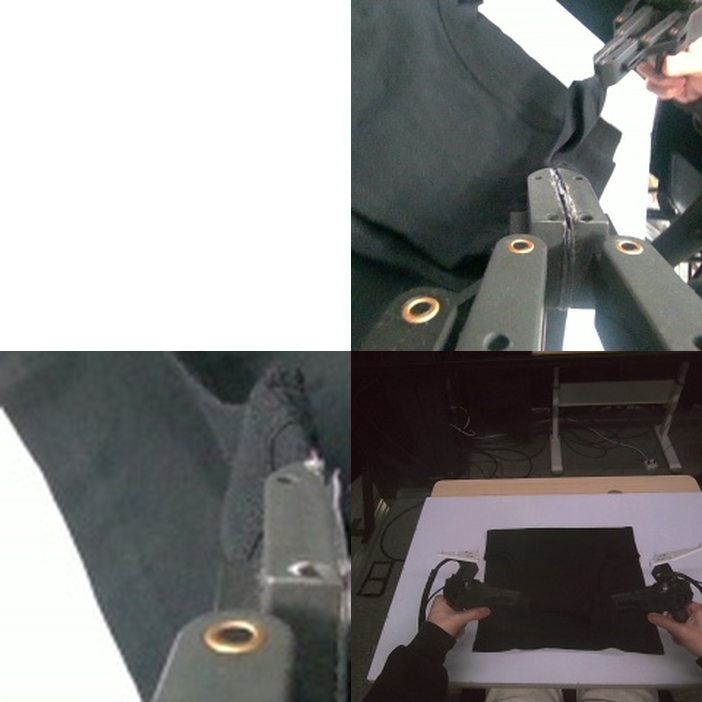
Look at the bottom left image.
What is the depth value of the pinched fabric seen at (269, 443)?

15.3 centimeters.

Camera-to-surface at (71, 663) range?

22.0 centimeters.

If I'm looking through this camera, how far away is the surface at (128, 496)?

23.1 centimeters.

